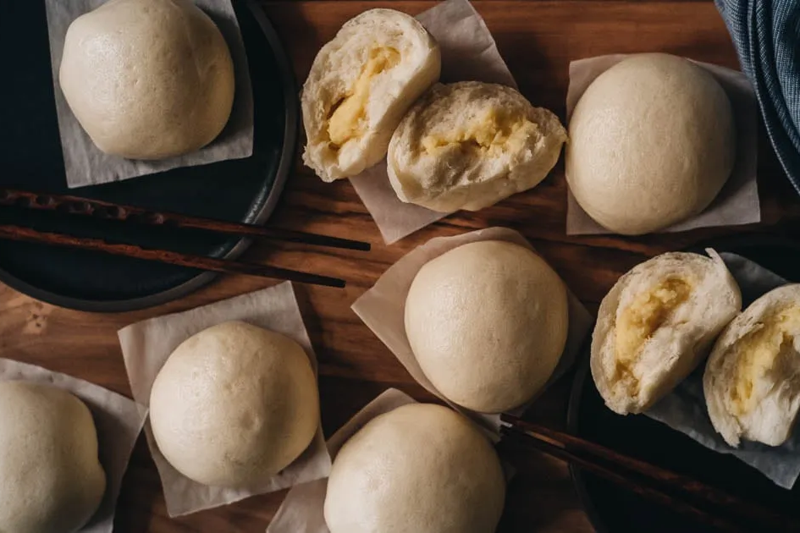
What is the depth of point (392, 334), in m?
0.60
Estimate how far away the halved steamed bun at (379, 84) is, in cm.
58.1
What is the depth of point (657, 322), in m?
0.56
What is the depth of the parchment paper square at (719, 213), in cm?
57.9
